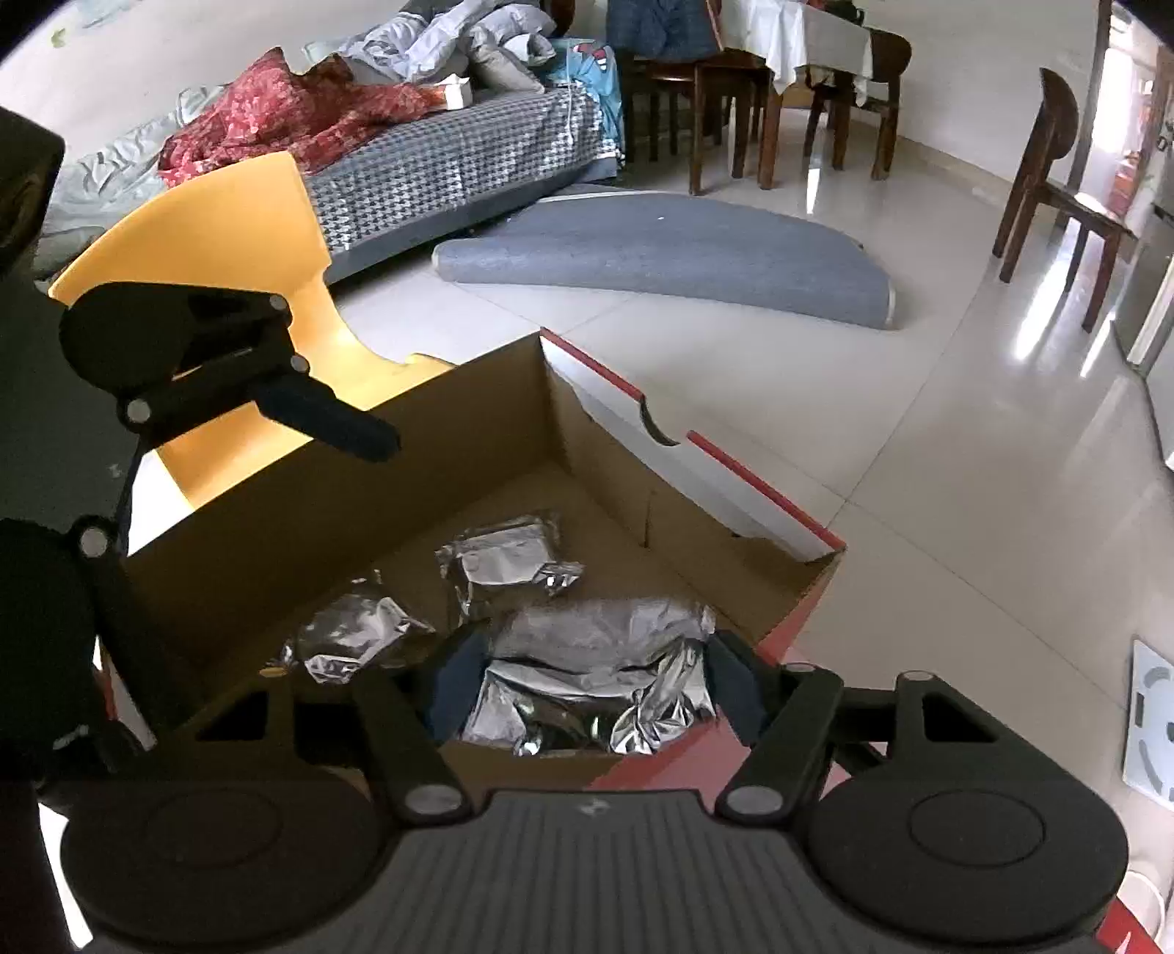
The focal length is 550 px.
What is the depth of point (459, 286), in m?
1.133
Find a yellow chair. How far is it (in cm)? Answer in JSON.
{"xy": [221, 221], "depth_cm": 37.6}
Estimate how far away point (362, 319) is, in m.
1.074
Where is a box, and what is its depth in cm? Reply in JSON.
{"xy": [331, 507], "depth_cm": 30.5}
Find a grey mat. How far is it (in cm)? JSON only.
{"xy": [661, 250], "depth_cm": 104.5}
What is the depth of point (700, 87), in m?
1.290
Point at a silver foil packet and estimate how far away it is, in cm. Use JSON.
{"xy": [588, 661], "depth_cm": 13.8}
